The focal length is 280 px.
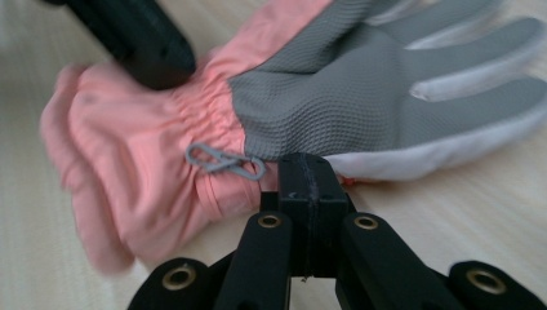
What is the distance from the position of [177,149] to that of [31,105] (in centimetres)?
15.2

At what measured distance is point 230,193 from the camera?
0.106 meters

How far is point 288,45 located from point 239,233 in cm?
7.9

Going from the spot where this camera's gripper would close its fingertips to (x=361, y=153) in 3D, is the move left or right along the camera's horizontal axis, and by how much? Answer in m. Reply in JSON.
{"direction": "right", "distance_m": 0.021}

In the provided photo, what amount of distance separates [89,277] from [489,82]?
7.52 inches

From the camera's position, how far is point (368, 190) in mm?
126

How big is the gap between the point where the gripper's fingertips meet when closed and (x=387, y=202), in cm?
4.5

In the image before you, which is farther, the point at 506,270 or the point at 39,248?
the point at 39,248

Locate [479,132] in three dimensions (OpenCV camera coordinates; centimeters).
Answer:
(8.0, -0.9, 10.7)

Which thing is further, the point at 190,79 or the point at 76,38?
the point at 76,38

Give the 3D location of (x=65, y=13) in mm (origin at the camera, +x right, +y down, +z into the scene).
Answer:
(-172, -117, 231)

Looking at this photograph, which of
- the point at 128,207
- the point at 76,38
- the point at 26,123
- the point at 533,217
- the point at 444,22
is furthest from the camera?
the point at 76,38

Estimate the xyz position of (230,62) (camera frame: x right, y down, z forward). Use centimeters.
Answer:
(-1.7, -3.8, 11.5)

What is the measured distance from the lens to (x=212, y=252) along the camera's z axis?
121mm

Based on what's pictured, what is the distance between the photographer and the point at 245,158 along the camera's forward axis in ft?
0.310

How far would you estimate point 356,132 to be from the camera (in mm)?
93

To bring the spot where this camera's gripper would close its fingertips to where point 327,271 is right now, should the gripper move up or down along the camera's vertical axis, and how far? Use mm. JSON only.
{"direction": "down", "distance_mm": 24}

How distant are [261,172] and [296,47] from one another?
0.150 feet

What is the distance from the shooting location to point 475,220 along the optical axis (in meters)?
0.115

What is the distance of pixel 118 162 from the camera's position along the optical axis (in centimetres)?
9.3

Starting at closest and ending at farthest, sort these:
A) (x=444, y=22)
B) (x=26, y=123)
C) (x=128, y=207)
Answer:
1. (x=128, y=207)
2. (x=444, y=22)
3. (x=26, y=123)

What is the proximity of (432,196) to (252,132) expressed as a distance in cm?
8.6

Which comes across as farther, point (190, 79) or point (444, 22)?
point (444, 22)

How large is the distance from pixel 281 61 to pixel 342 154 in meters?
0.039

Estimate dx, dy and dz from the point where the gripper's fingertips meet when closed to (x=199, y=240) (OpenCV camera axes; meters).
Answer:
(-0.042, 0.032, 0.012)

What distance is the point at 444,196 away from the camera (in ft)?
0.397

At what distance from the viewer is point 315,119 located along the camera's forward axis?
0.297 feet
